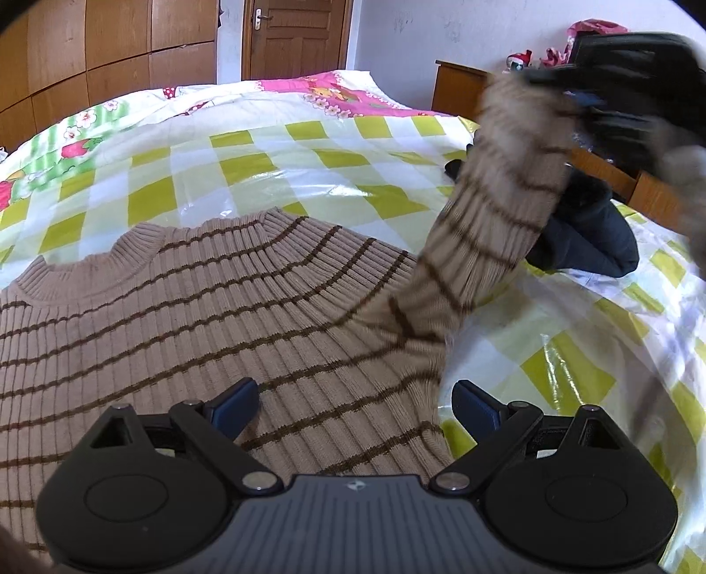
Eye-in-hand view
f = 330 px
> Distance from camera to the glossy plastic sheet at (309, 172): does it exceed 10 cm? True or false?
True.
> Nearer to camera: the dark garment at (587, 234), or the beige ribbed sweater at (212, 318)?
The beige ribbed sweater.
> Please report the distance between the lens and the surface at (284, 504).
5.3 cm.
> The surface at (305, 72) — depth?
221.3 cm.
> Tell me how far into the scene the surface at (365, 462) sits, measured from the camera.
13.9 cm.
